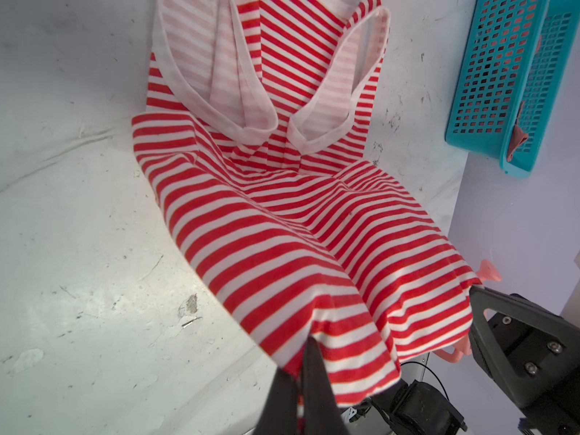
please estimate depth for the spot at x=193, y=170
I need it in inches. about 5.6in
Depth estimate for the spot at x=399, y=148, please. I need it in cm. about 36.7cm
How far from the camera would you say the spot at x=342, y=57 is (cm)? about 24.6cm
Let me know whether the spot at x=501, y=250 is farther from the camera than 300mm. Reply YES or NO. YES
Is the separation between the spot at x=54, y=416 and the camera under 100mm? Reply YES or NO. NO
